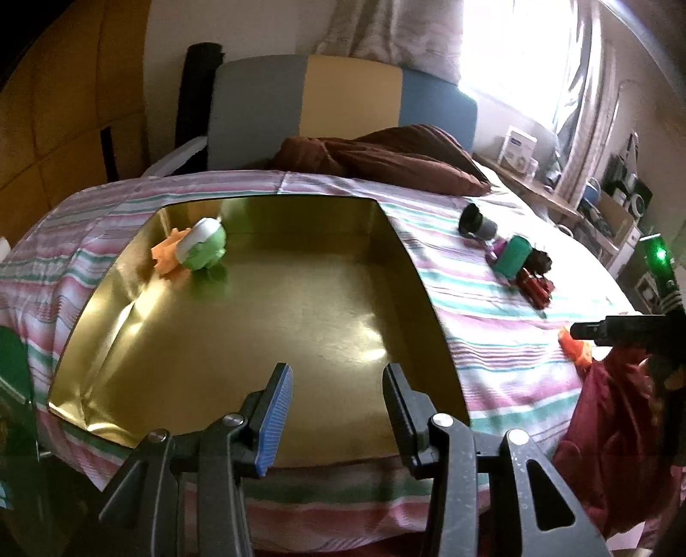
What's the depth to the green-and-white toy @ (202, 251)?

21.9 cm.

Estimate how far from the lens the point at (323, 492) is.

13.3 cm.

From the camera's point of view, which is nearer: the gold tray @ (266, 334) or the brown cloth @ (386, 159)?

The gold tray.

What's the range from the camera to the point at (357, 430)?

16.4 cm.

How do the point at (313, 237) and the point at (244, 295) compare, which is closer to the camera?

The point at (244, 295).

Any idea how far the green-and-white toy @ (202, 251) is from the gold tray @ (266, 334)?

10.0 cm.

